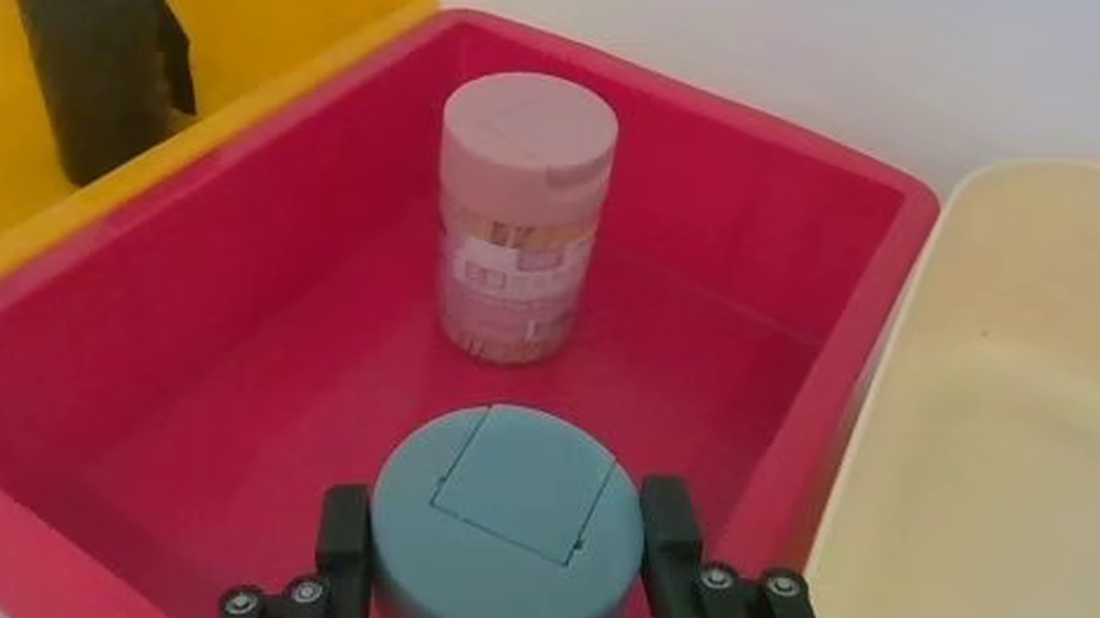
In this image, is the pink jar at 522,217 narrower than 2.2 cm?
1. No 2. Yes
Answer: 1
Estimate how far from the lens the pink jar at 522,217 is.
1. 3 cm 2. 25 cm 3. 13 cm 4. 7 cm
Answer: 2
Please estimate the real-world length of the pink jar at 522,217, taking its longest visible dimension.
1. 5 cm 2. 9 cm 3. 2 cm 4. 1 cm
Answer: 2
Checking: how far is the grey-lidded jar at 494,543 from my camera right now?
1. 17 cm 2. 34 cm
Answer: 1
